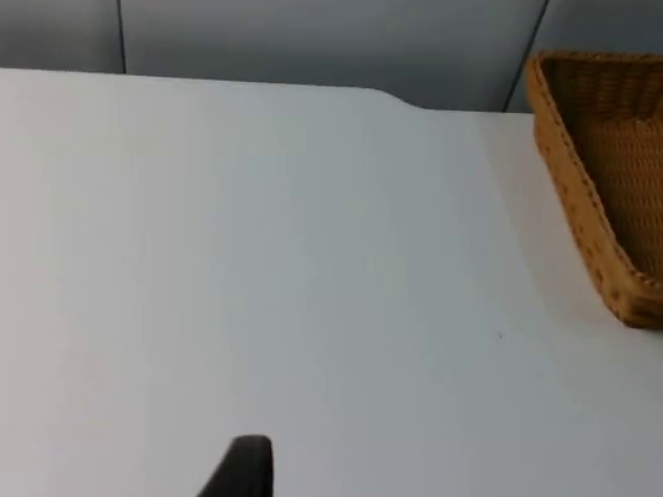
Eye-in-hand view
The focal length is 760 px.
How far from the camera would you say point column 44, row 78 is? No need to be exact.
722 millimetres
How far does point column 319, row 25 lie from the point of view of this shot? No need to be exact.
774 millimetres
Pick the farther one: point column 515, row 184 or point column 333, row 305.
Point column 515, row 184
Find the depth of point column 525, row 257. No need to be exact.
639 millimetres
Let me know the depth of point column 375, row 237. No need to be exact.
633 millimetres
How far from the camera would you say point column 559, row 273 is? No need to be exact.
631 millimetres
How long would a straight line from point column 333, row 305 to point column 375, row 237 be? No need to be exact.
82 millimetres
